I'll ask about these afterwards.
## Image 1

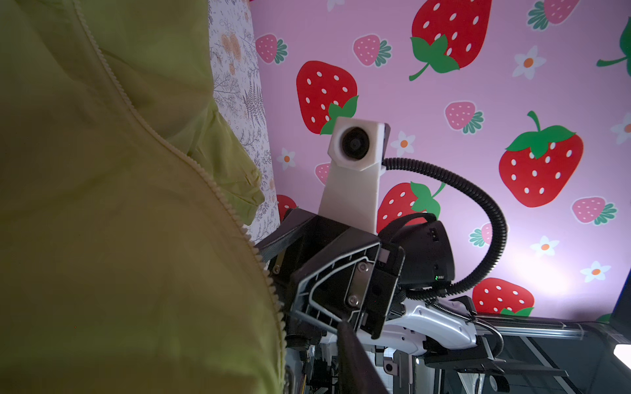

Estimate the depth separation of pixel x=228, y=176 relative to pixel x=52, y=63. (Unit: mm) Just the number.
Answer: 226
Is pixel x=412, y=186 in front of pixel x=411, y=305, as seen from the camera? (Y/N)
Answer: N.
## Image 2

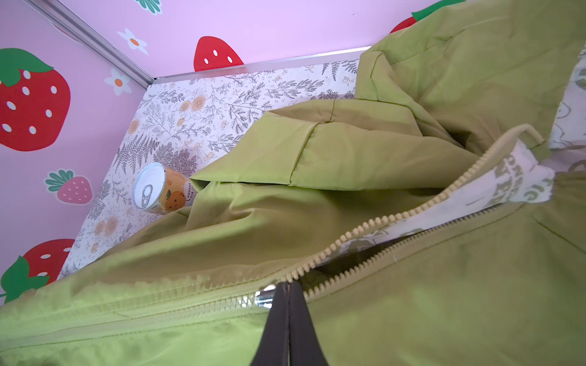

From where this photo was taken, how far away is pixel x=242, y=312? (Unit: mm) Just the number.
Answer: 117
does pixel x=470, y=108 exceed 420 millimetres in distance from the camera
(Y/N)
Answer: N.
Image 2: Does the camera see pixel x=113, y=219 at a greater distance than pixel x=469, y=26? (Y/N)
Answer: Y.
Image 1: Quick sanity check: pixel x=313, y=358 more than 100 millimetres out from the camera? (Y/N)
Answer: N.
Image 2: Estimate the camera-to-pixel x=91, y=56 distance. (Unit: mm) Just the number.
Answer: 509
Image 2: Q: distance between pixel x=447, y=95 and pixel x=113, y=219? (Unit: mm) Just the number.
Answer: 610
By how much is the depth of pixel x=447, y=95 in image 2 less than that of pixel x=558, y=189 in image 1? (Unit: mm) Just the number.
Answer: 345
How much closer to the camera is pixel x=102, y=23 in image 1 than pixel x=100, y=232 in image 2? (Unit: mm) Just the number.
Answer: 282
